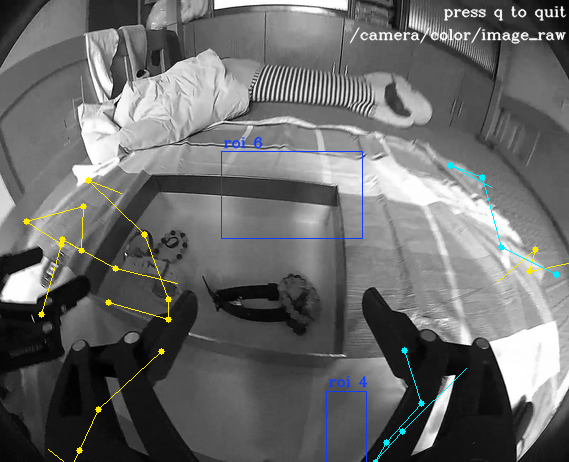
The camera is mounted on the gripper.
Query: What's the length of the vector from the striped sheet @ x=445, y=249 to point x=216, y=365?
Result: 367 millimetres
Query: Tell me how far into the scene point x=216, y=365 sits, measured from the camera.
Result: 183 millimetres
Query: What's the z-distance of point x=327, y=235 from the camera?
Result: 296 millimetres
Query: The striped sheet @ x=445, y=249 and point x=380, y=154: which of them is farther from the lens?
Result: point x=380, y=154
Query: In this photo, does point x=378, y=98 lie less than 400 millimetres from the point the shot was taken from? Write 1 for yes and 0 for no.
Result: 0
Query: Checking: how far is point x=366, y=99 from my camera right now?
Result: 717 millimetres
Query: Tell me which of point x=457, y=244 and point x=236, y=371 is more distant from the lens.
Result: point x=457, y=244
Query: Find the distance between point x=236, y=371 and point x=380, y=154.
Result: 527 millimetres
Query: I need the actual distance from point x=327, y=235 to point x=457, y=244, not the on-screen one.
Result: 245 millimetres
